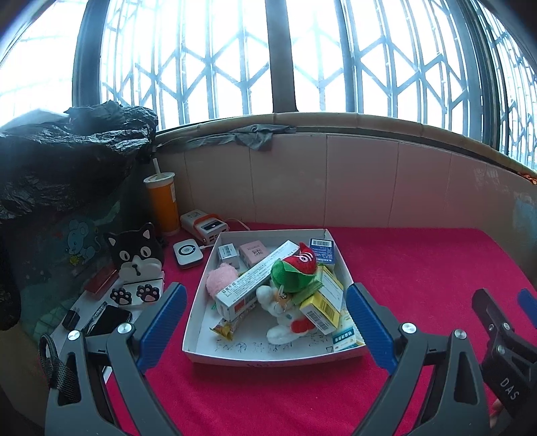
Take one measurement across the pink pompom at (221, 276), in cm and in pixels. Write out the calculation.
True size ≈ 6.0 cm
Opposite edges: (206, 289), (233, 267)
Size in pixels = sqrt((233 - 206)^2 + (289 - 267)^2) = 35 px
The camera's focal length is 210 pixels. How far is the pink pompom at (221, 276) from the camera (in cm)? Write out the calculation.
Depth = focal length * true size / size in pixels = 210 * 6.0 / 35 = 36.0 cm
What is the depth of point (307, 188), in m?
0.531
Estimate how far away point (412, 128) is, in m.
0.428
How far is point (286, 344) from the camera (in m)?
0.263
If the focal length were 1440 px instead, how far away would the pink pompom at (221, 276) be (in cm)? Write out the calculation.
Depth = focal length * true size / size in pixels = 1440 * 6.0 / 35 = 246.9 cm
